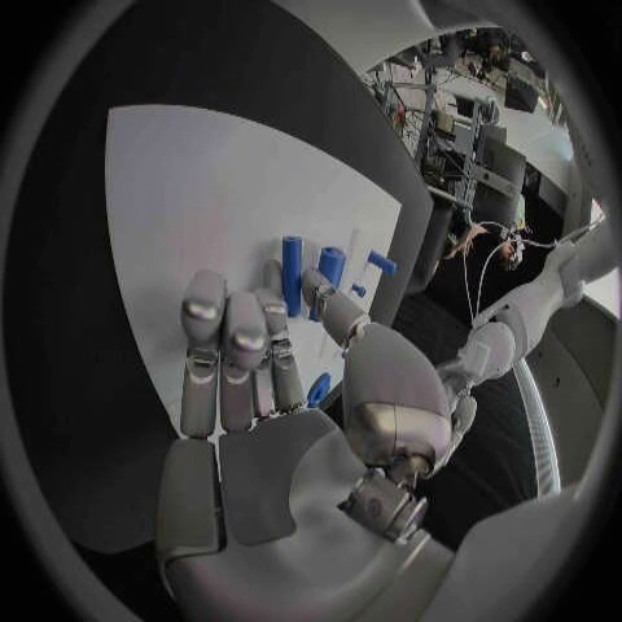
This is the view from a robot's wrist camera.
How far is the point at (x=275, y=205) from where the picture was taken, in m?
around 0.112 m

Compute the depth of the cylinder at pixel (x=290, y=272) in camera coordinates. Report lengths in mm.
around 122 mm

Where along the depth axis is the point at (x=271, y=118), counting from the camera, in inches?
around 3.3 in

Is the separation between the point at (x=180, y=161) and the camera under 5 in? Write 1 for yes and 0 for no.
1

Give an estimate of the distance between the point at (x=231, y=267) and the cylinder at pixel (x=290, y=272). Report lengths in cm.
around 4.2 cm

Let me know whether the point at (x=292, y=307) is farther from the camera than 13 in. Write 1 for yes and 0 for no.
0

